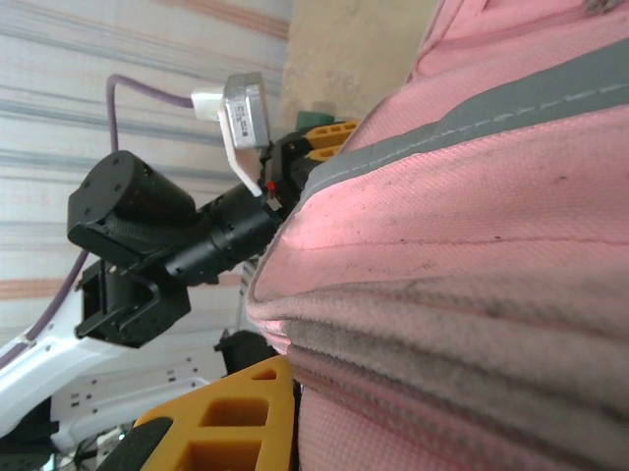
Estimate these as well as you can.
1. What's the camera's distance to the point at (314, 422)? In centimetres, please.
6.3 cm
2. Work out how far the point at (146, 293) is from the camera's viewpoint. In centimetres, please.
27.9 cm
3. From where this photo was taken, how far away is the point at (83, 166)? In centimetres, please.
62.1 cm
